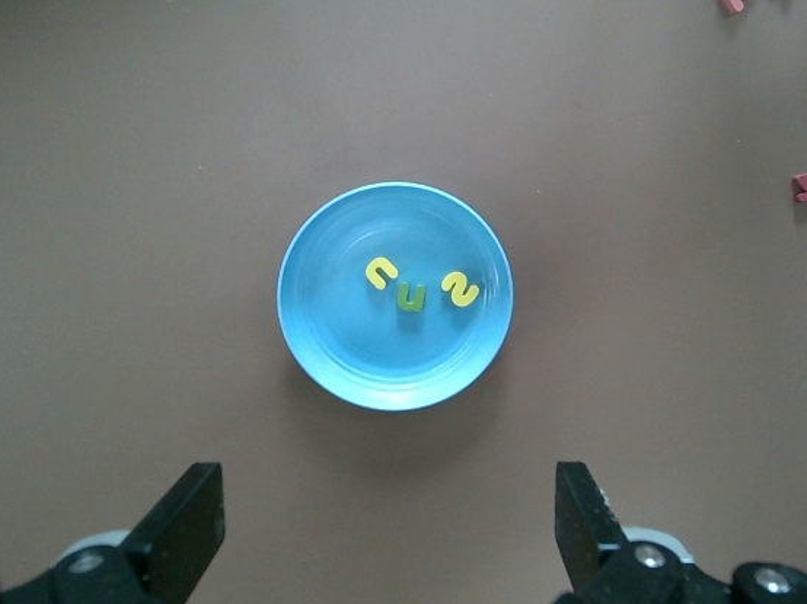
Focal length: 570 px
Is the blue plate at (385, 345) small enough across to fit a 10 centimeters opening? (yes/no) no
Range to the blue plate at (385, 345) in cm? about 49.9 centimeters
